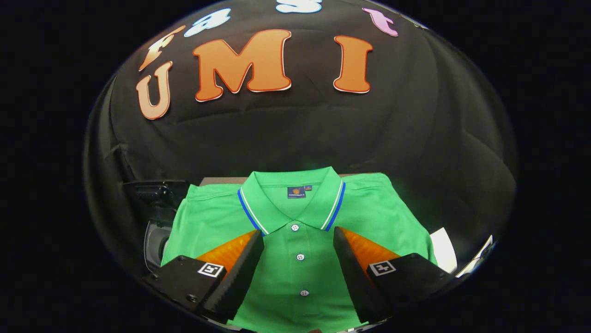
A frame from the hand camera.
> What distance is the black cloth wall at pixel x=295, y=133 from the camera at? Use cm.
About 57.8 centimetres from the camera.
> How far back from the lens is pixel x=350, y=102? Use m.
Looks like 0.504 metres.
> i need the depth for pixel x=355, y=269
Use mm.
69 millimetres, roughly.
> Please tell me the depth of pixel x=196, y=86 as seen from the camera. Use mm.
Somewhere near 383 millimetres.
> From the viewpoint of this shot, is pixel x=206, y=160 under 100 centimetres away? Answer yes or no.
Yes.
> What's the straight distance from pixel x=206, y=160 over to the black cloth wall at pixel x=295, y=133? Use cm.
They're about 45.6 centimetres apart.
